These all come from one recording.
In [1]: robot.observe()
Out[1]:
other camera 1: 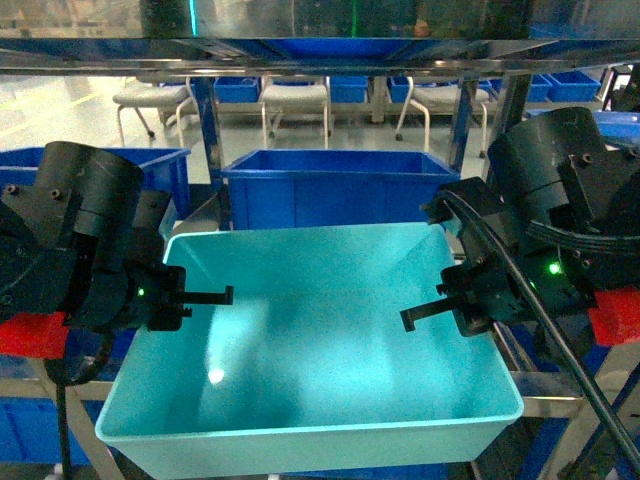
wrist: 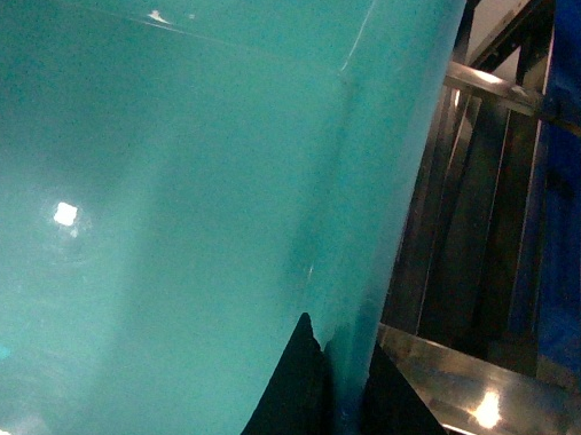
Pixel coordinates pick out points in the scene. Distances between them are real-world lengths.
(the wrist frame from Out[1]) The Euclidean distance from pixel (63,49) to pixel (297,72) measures 9.7 centimeters.
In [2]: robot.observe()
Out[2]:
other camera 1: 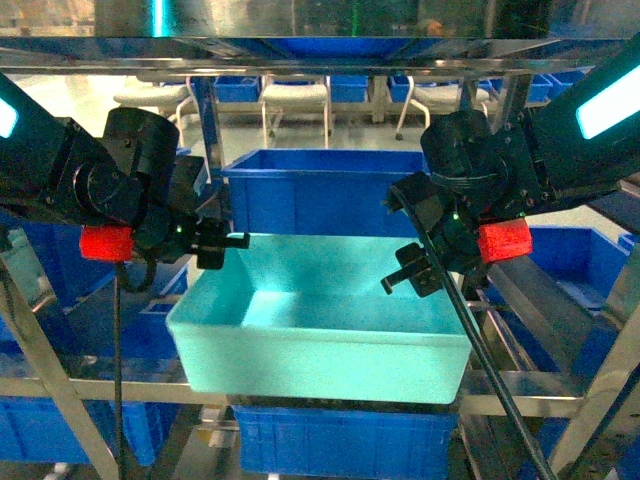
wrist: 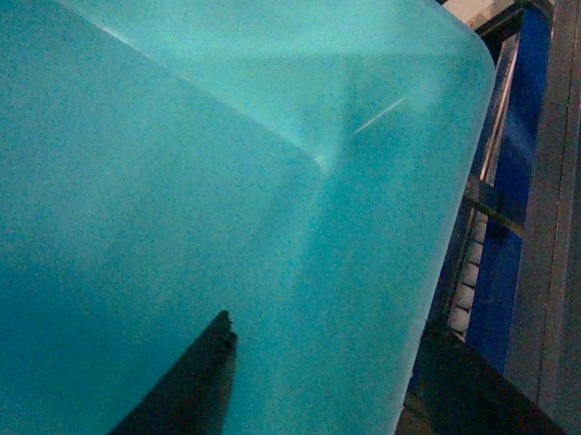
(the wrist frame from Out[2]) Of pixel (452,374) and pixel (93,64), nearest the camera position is pixel (452,374).
